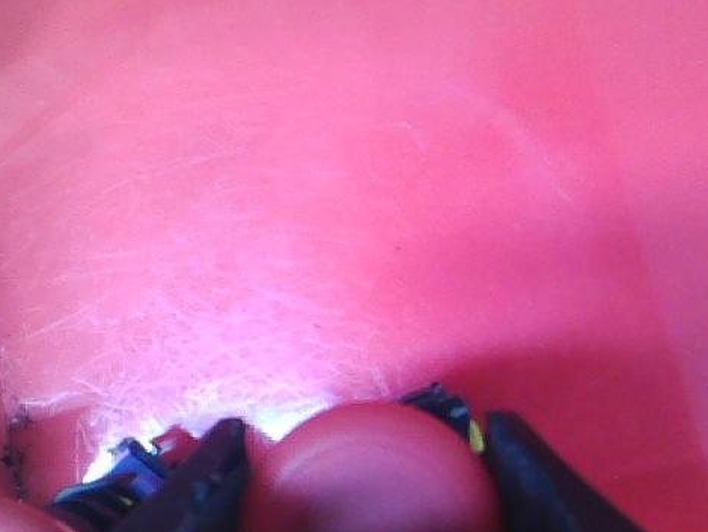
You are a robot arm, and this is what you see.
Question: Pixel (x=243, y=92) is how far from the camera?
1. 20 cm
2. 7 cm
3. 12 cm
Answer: 1

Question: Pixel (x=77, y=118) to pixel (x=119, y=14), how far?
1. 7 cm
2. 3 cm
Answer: 2

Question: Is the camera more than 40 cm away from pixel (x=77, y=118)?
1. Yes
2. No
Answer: 2

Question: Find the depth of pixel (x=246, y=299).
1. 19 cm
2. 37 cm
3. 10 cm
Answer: 1

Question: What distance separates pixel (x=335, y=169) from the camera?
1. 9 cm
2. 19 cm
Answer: 2

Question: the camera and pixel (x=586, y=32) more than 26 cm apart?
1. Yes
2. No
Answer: 2

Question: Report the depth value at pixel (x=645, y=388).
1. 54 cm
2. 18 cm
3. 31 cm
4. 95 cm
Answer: 2

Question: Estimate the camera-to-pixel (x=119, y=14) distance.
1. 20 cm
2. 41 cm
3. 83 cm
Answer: 1

